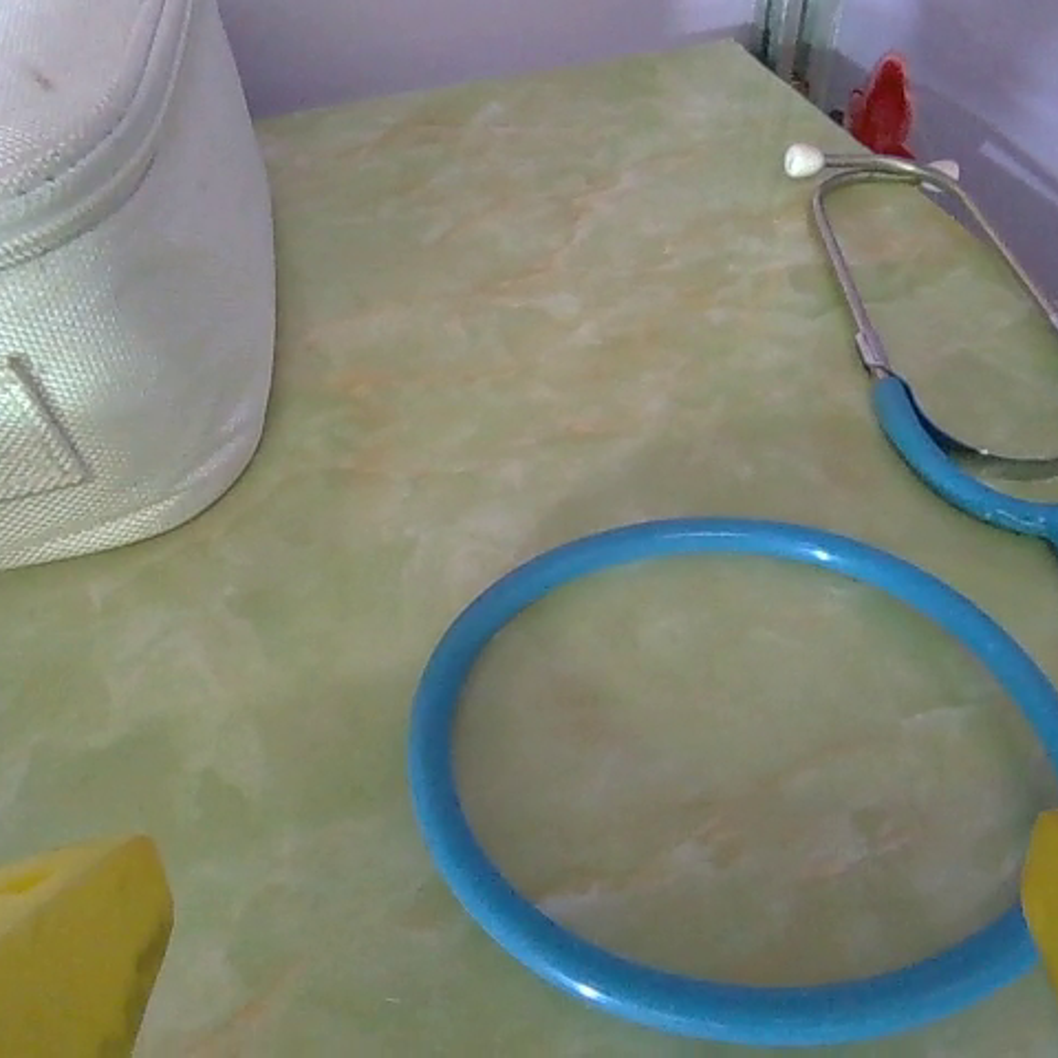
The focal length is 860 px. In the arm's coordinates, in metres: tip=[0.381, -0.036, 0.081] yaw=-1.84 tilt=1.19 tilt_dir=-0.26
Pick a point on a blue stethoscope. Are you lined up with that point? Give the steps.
Blue stethoscope: at (435, 750)
Going straight down, the gripper lands at: (603, 1019)
Error right in the picture ≈ -0.032 m
Error up in the picture ≈ 0.049 m
Picture right, in the arm's axes = (cos(yaw), sin(yaw)) = (cos(-1.84), sin(-1.84)) = (-0.266, -0.964)
Picture up, in the arm's axes = (-sin(yaw), cos(yaw)) = (0.964, -0.266)
Move = error right × picture right + error up × picture up = -0.032 × (-0.266, -0.964) + 0.049 × (0.964, -0.266) = (0.056, 0.018) m
Target = tip + move = (0.381, -0.036) + (0.056, 0.018) = (0.437, -0.018) m
Length of the move = √(0.056² + 0.018²) = 0.059 m
Lined up (within 0.02 m)? 0.059 ≥ 0.02, so no
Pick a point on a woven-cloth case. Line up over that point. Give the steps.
Woven-cloth case: at (45, 289)
Going straight down, the gripper lands at: (603, 1019)
Error right in the picture ≈ -0.103 m
Error up in the picture ≈ 0.110 m
Picture right, in the arm's axes = (cos(yaw), sin(yaw)) = (cos(-1.84), sin(-1.84)) = (-0.266, -0.964)
Picture up, in the arm's axes = (-sin(yaw), cos(yaw)) = (0.964, -0.266)
Move = error right × picture right + error up × picture up = -0.103 × (-0.266, -0.964) + 0.110 × (0.964, -0.266) = (0.133, 0.070) m
Target = tip + move = (0.381, -0.036) + (0.133, 0.070) = (0.514, 0.034) m
Length of the move = √(0.133² + 0.070²) = 0.150 m
Lined up to begin with (within 0.02 m)? 0.150 ≥ 0.02, so no
